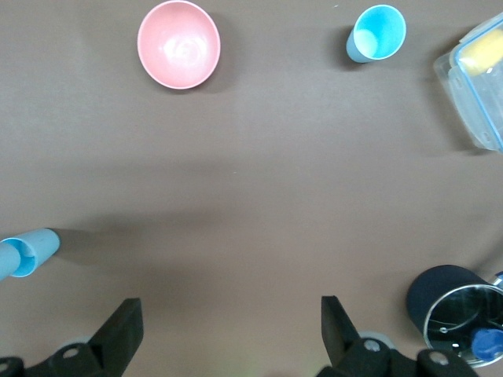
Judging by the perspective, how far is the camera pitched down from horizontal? Approximately 78°
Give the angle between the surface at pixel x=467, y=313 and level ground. Approximately 9°
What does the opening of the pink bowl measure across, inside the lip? Approximately 12.5cm
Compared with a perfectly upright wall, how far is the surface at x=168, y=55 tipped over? Approximately 71°
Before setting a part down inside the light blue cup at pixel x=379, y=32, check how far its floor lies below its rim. Approximately 6.8cm
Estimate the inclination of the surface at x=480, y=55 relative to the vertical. Approximately 85°
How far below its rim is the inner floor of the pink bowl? Approximately 3.5cm
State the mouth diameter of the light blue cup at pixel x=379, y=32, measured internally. Approximately 6.8cm
